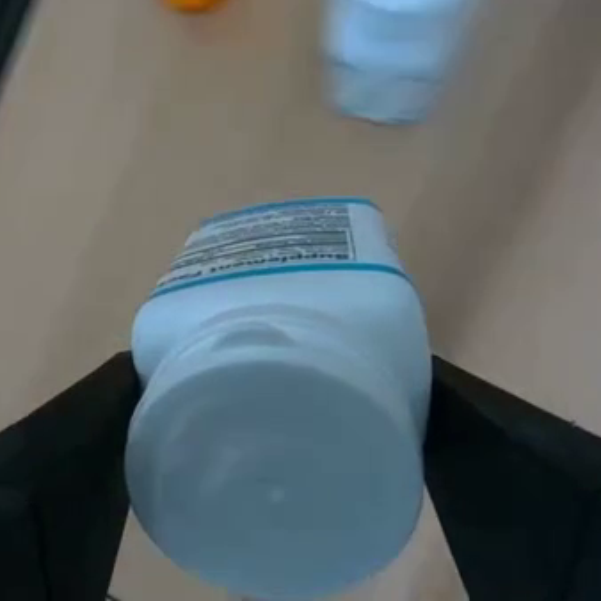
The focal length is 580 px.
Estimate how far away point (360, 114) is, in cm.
23.4
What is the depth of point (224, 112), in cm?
24.5
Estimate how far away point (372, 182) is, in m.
0.234
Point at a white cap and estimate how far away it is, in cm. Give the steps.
Pixel: (272, 456)
Endpoints: (127, 456), (420, 456)
Apparent span = 420 - 127 = 293 px
True span ≈ 3.9 cm
Depth = focal length · true span / apparent span = 580 · 3.9 / 293 = 7.7 cm
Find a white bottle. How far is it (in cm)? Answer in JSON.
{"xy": [281, 342], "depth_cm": 7.4}
